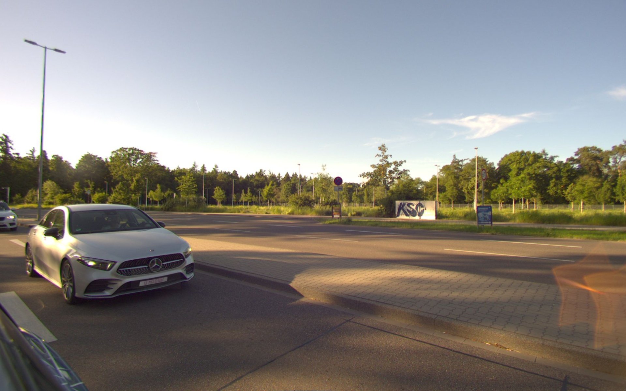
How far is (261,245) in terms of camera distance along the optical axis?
10.5 metres

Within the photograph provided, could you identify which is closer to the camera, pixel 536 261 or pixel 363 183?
pixel 536 261

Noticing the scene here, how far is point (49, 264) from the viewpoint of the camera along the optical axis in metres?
5.28

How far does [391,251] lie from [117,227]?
22.2 ft

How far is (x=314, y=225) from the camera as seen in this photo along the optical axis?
20.5m

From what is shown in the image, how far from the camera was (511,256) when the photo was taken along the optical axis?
8.19 metres

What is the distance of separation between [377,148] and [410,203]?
6.00m

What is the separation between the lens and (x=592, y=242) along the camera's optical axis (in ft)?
38.7

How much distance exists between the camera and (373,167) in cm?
2923

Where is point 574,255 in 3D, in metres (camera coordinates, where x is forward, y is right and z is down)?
(8.46, 6.94, 1.55)

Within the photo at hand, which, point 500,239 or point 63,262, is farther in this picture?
point 500,239

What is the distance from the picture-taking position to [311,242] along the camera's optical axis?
37.3 ft

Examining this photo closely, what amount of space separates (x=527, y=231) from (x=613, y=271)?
9228 millimetres

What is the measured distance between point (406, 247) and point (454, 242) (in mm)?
2607

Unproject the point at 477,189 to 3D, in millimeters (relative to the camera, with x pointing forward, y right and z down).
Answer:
(54844, 28540, -818)

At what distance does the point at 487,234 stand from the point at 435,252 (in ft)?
23.8

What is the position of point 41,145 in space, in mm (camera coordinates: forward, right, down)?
(22920, -18774, -3335)

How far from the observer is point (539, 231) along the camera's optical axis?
1448 cm

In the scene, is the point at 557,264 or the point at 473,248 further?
the point at 473,248

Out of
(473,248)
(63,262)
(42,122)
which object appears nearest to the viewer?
(63,262)

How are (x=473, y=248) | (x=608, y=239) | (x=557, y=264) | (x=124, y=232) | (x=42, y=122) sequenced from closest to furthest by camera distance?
1. (x=124, y=232)
2. (x=557, y=264)
3. (x=473, y=248)
4. (x=608, y=239)
5. (x=42, y=122)

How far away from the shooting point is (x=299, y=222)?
78.1 ft

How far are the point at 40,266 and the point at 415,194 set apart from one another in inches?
1004
